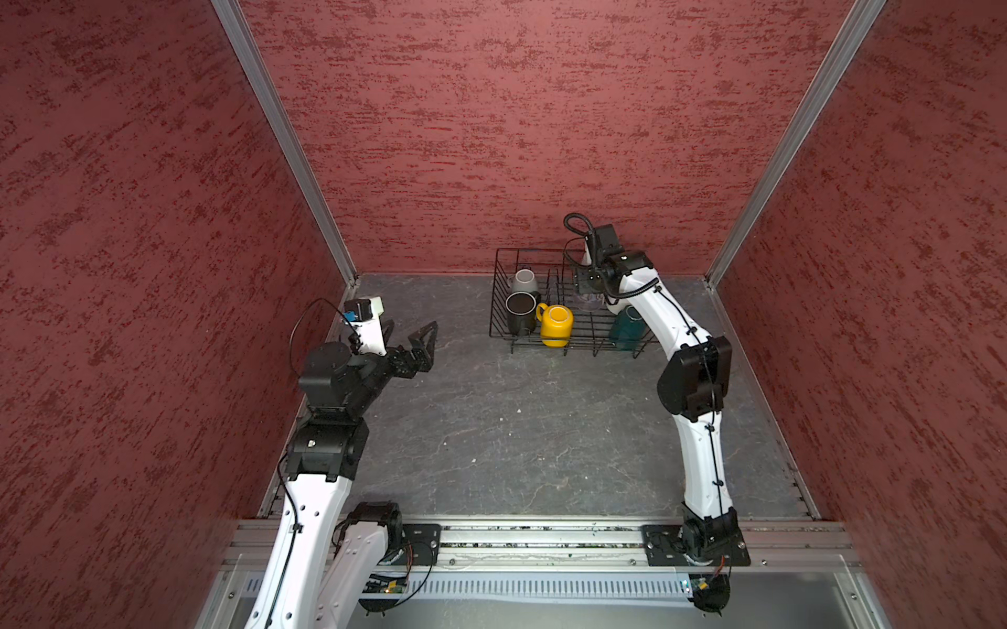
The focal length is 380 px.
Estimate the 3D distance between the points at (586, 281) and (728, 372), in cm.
37.7
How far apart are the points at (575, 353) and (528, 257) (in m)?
0.356
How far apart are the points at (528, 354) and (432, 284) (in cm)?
40.1
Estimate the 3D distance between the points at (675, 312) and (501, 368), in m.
0.516
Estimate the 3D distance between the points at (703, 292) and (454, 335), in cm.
79.1
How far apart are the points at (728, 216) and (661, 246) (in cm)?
19.6
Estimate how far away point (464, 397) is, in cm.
96.5
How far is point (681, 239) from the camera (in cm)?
116.3
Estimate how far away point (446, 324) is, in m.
1.119
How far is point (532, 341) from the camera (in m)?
1.060
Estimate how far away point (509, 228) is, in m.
1.131
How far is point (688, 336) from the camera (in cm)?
60.3
